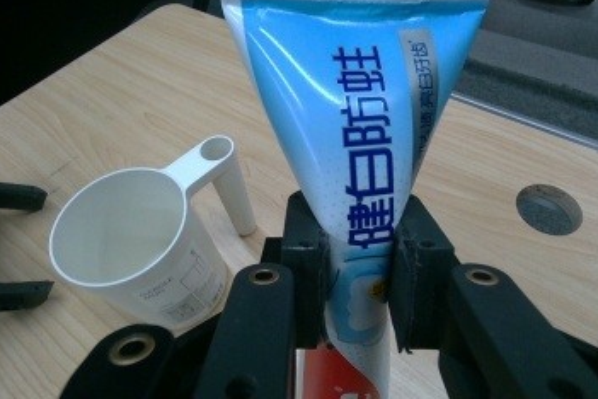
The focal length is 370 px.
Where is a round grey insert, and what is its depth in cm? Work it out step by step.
Position in the image: (549, 210)
Endpoints: (517, 209), (580, 209)
Size in pixels = 580 − 517 = 63 px
Real size ≈ 5.0 cm
Depth = focal length × real size / size in pixels = 370 × 5.0 / 63 = 29.4 cm
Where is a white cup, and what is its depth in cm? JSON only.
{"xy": [132, 241], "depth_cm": 25.4}
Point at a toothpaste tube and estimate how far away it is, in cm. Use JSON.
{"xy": [358, 161], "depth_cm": 7.9}
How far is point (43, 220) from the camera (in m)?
0.329
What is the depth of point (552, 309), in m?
0.254
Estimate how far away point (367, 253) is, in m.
0.085
